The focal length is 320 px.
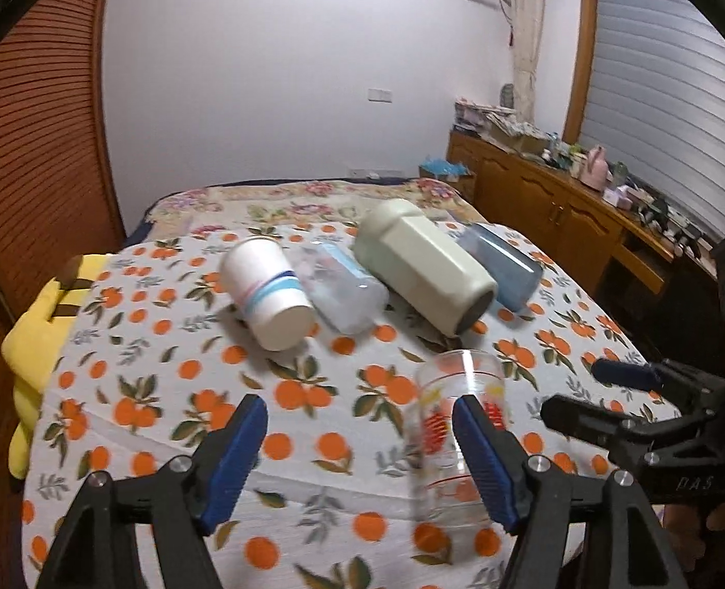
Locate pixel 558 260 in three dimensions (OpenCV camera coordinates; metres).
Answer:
(0.995, -0.188, 1.388)

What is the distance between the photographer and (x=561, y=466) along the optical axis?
7.38 inches

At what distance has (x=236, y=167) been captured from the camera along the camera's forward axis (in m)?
1.89

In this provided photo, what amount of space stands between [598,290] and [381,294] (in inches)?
55.79

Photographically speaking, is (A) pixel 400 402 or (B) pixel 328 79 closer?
(A) pixel 400 402

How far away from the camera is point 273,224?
1.03 metres

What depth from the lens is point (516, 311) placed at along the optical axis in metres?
0.33

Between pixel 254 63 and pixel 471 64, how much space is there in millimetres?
1531

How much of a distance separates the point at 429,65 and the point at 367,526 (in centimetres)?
244.4

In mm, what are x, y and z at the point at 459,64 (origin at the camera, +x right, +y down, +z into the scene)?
(706, -1710, 1805)

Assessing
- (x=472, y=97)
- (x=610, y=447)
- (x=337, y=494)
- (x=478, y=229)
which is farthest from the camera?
(x=472, y=97)

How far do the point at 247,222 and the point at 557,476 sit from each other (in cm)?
110.0

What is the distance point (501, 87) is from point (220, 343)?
272.4 cm

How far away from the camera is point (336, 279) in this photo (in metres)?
0.27

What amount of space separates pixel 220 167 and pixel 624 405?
2249 millimetres

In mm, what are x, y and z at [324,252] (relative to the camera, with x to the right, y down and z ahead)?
(-34, -38, 286)

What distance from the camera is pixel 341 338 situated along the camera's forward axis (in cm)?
27.9

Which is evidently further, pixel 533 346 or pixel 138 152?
pixel 138 152

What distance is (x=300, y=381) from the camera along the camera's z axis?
0.24 meters

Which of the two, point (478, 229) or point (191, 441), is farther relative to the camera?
point (478, 229)

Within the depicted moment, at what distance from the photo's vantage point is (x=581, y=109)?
140.3cm

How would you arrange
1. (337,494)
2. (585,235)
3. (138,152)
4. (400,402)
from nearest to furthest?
(337,494) < (400,402) < (585,235) < (138,152)

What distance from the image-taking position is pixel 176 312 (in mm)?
279
